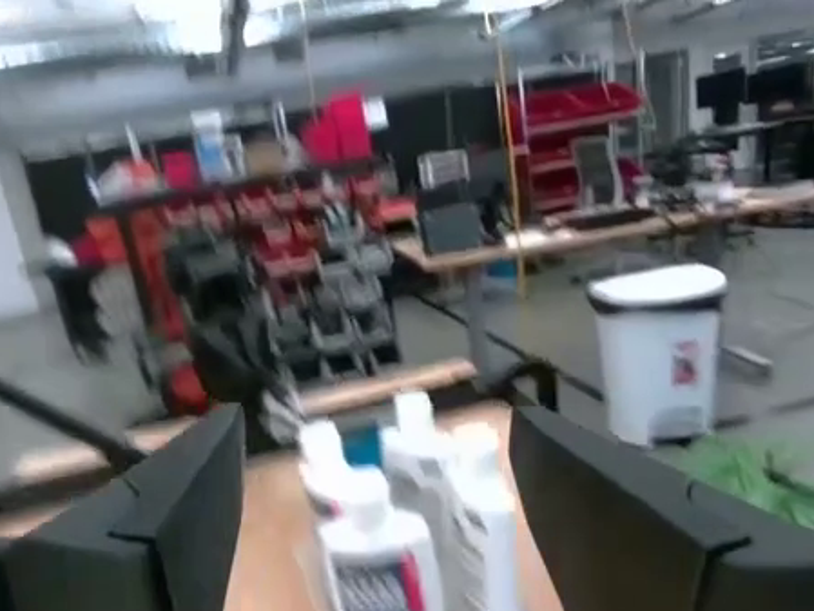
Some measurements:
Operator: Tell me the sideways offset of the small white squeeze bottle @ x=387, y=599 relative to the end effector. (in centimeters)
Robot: 2.2 cm to the right
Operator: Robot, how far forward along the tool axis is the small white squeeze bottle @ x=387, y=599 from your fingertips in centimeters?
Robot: Roughly 16.6 cm
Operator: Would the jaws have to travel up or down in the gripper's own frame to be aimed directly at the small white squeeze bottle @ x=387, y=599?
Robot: Down
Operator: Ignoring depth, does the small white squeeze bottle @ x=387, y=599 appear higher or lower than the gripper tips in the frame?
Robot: Lower
